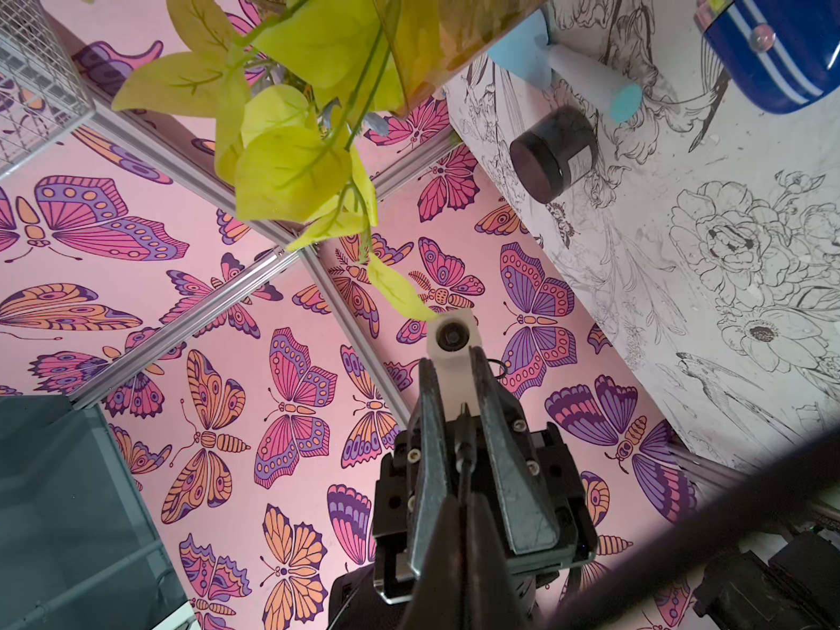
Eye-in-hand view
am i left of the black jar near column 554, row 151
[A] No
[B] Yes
[B]
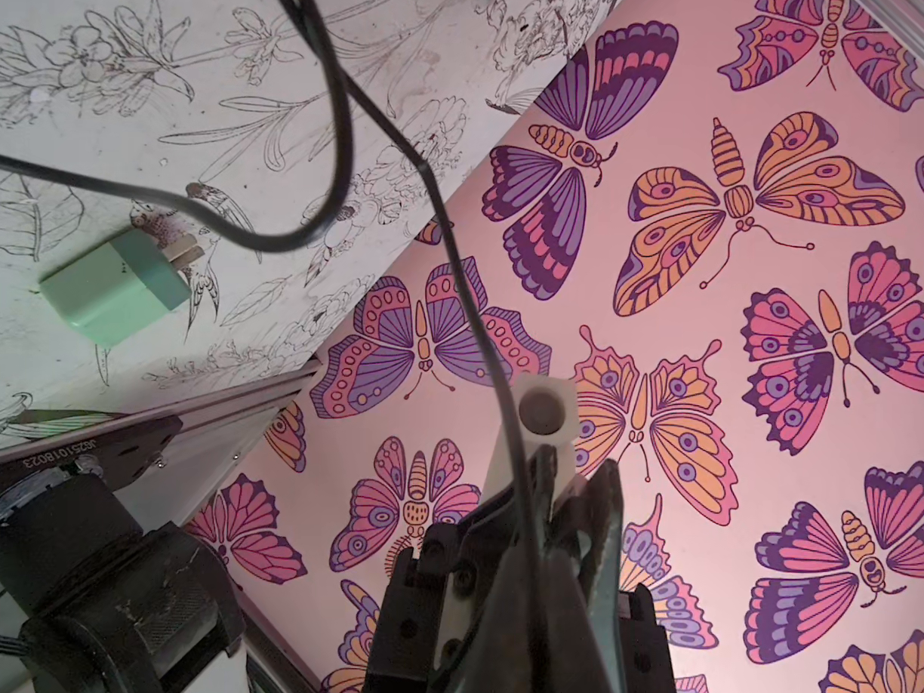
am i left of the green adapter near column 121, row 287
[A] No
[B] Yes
[A]
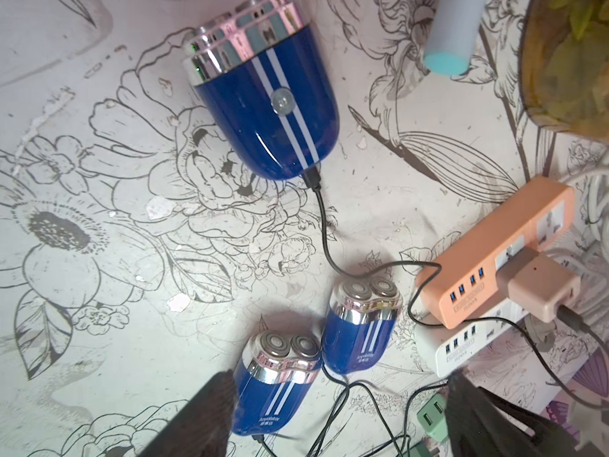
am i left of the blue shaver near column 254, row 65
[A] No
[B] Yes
[A]
